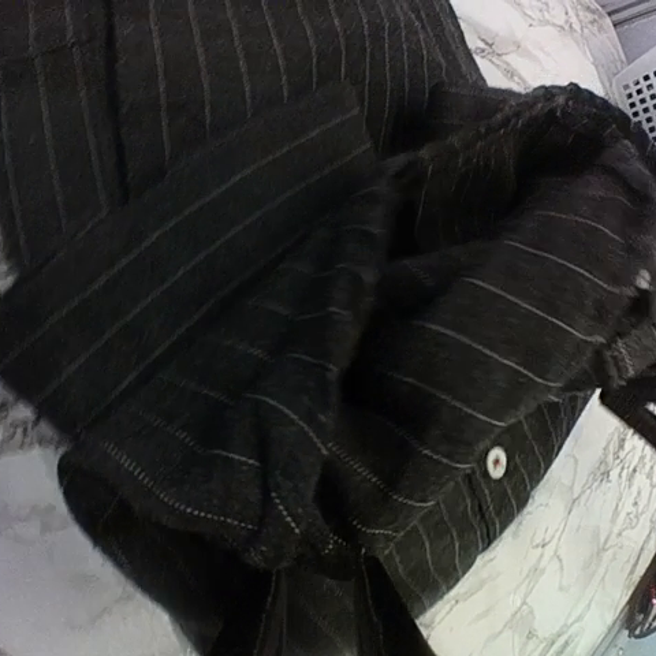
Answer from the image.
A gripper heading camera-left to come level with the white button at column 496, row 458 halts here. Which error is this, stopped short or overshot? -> overshot
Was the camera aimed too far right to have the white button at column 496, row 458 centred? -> no
